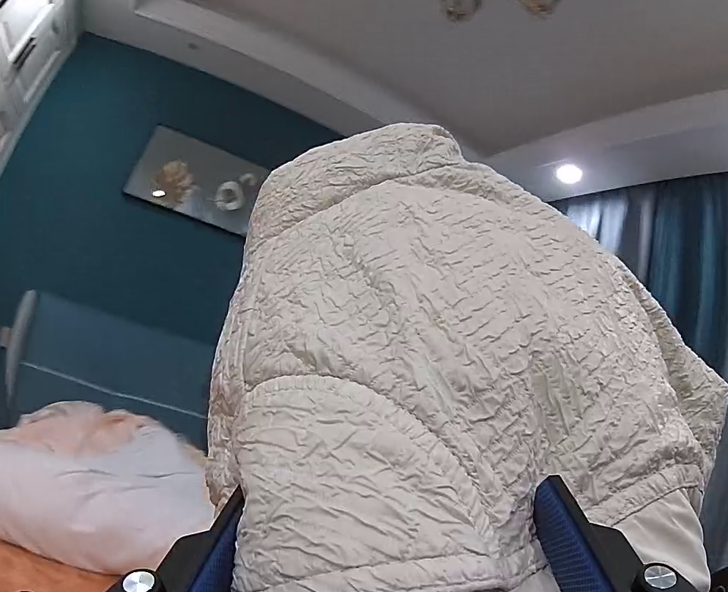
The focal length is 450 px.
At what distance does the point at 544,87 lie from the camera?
1.72m

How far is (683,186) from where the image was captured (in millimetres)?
1687

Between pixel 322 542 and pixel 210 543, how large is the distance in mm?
24

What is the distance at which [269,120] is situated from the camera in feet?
7.11

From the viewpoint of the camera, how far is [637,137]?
158.4 centimetres

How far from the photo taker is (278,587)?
7.9 cm

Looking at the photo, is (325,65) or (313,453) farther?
(325,65)

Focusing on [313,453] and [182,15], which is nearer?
[313,453]

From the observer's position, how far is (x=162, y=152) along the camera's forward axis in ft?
6.28

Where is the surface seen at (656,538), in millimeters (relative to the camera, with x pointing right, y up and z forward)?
(84, -67, 96)

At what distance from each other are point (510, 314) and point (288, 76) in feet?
7.01

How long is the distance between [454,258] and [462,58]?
1.92 metres

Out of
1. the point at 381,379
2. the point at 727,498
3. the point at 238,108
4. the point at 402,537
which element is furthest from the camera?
the point at 238,108

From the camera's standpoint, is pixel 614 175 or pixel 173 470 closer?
pixel 173 470

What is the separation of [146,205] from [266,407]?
204.7 centimetres

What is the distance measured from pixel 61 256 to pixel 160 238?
0.47m

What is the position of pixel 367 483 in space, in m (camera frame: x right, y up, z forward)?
(0.000, -0.041, 0.094)

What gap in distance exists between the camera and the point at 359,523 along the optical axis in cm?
8.8

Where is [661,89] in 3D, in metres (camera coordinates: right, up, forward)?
(1.153, 0.899, 1.407)

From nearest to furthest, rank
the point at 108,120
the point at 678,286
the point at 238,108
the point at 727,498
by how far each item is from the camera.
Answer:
the point at 727,498, the point at 678,286, the point at 108,120, the point at 238,108

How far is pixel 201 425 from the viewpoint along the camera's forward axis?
5.815 ft

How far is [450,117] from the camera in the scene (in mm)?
2158

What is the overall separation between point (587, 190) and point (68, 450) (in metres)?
2.53
